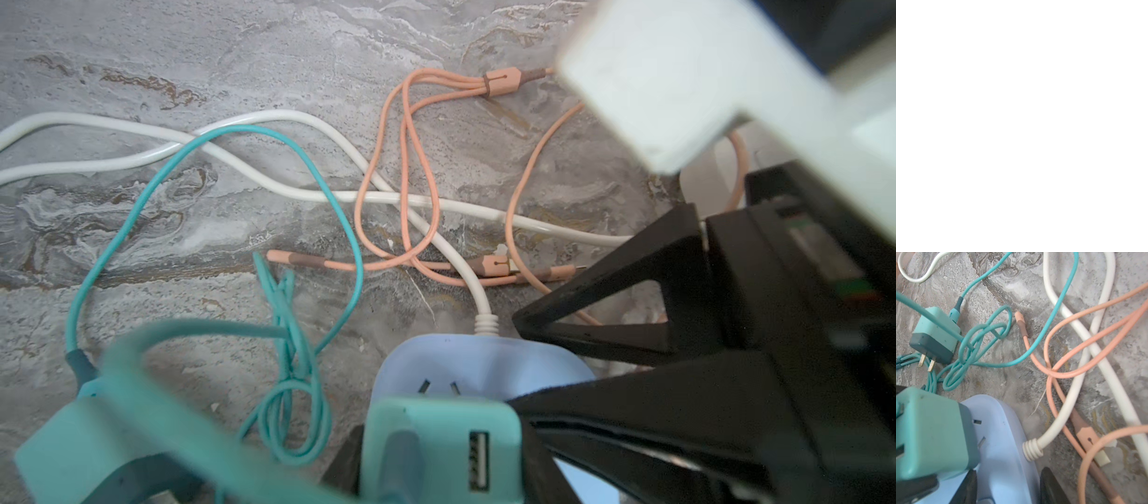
Lining up with the teal plug seen at (927,433) — what's the left/right and up/down move for the gripper, in mm? Answer in JSON. Count right and up as positive.

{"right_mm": -34, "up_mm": 38}

The pale blue socket seen at (1002,445) closer than 40 mm to the fingertips? Answer in JSON.

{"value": true}

